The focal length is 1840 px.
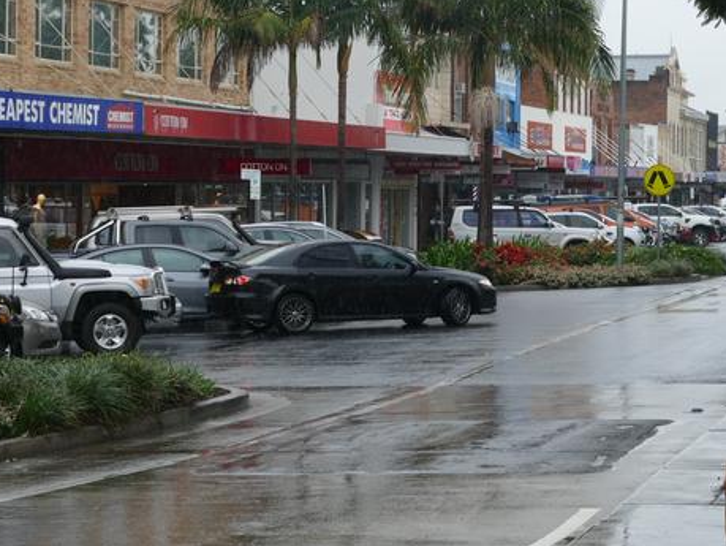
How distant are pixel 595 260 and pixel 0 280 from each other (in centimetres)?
2641

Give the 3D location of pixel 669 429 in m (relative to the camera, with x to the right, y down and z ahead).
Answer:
(2.67, 1.36, 15.95)

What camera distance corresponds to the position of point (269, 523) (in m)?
11.4

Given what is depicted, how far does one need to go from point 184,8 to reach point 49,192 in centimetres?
544

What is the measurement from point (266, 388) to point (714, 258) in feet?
95.9

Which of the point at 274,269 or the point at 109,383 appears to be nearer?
the point at 109,383

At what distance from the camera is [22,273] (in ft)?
75.5

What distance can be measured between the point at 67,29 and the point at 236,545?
32905 mm

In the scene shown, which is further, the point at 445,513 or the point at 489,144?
the point at 489,144

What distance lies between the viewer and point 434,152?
54.7 metres

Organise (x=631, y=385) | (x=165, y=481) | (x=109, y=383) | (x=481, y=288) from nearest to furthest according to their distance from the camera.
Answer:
(x=165, y=481) < (x=109, y=383) < (x=631, y=385) < (x=481, y=288)

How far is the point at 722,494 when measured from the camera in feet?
39.3

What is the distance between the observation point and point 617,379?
67.6 ft

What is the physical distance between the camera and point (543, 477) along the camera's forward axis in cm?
1322

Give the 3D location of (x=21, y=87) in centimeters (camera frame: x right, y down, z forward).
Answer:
(-740, -401, 3999)

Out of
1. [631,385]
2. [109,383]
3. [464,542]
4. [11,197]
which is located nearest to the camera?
[464,542]

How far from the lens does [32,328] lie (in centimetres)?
2095

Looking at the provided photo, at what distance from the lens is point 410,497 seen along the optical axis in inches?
484

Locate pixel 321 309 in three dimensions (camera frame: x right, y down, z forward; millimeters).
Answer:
(-635, 562, 28442)

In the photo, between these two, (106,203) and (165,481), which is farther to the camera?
(106,203)

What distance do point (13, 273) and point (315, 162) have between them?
30.7m

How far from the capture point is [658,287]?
42.1 metres

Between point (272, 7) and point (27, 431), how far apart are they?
26415mm
